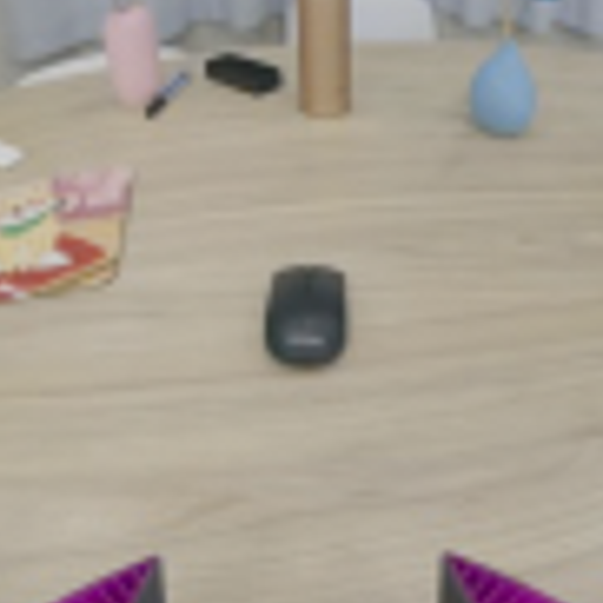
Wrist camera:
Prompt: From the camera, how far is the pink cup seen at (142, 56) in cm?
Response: roughly 70.7 centimeters

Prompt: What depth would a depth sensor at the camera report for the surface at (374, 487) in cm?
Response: roughly 34.2 centimeters

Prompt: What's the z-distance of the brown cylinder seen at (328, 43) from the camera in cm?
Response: roughly 64.4 centimeters

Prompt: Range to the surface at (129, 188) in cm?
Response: roughly 59.7 centimeters

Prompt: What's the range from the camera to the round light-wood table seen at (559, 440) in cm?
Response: roughly 36.3 centimeters

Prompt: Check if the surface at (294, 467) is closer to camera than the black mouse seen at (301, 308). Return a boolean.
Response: true

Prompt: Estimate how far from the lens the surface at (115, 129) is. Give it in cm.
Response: roughly 71.6 centimeters

